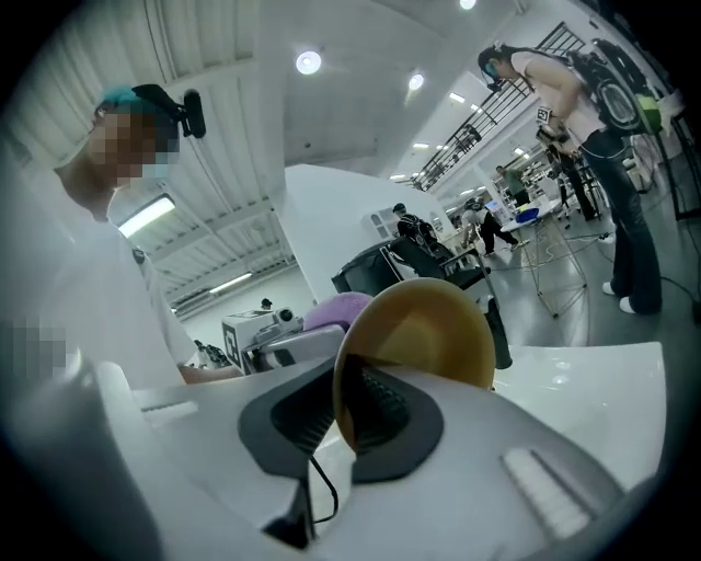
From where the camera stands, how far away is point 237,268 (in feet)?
11.309

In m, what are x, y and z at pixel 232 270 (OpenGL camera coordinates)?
(-2.644, 0.086, -3.402)

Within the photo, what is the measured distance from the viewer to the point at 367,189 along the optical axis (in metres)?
3.210

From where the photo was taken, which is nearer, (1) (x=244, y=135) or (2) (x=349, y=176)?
(1) (x=244, y=135)

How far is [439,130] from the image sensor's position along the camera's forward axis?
4.531m

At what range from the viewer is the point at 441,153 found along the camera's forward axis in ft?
14.475

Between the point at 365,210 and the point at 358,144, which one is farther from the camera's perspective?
the point at 358,144

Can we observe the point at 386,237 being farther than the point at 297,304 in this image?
No

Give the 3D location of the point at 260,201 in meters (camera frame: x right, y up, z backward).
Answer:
(-1.312, 1.102, -2.226)

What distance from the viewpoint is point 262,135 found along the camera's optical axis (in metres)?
1.107

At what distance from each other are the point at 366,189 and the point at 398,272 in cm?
241.3

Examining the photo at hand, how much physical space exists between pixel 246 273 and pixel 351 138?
5.347 meters

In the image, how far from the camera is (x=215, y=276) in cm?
327.0

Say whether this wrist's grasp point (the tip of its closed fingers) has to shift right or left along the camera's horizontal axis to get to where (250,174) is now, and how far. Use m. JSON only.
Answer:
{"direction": "left", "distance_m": 1.176}

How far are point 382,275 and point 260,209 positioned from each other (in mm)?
2044

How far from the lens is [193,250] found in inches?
88.52

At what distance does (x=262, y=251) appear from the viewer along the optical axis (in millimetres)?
3659

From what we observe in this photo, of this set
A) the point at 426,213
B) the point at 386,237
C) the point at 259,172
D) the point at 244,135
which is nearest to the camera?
the point at 244,135

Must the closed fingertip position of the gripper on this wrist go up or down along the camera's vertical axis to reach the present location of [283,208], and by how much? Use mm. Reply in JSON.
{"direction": "up", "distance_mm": 863}

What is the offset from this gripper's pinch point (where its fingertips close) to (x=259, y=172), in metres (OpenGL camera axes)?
(-1.083, 1.311, -1.624)

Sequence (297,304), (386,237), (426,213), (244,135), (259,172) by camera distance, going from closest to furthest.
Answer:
1. (244,135)
2. (259,172)
3. (386,237)
4. (426,213)
5. (297,304)

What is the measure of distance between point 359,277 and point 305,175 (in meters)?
2.534

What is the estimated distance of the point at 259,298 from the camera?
15.050 ft

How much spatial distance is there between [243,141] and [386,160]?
675.2 cm

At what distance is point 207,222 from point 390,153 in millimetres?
7004

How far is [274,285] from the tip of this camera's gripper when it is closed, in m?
5.161

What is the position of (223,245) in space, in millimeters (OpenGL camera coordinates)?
(-2281, 517, -2647)
